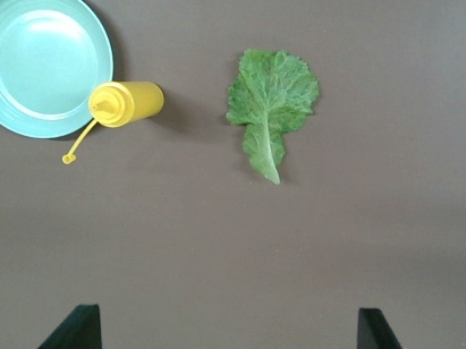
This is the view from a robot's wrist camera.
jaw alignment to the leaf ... Right 2.9 cm, up 9.6 cm
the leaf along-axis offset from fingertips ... 42.2 cm
